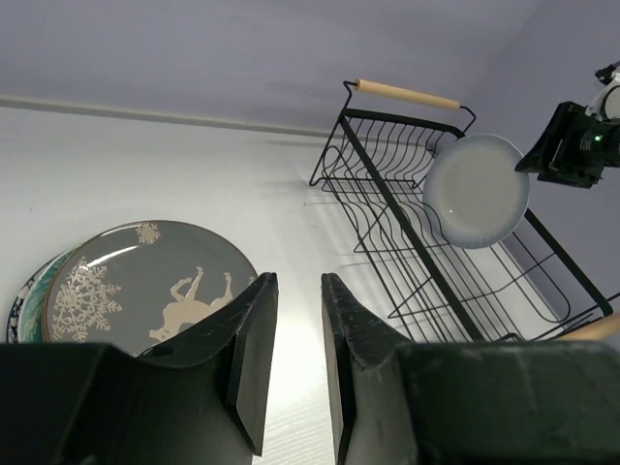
Query: Where does the grey plate at column 145, row 280 sit, left or right, with respect to the gripper?
a: left
b: right
Result: a
Query: What's the forward offset of the grey plate at column 145, row 280 from the fingertips along the tool axis?
a: 13.5 centimetres
b: 3.1 centimetres
c: 8.2 centimetres
d: 5.0 centimetres
Result: a
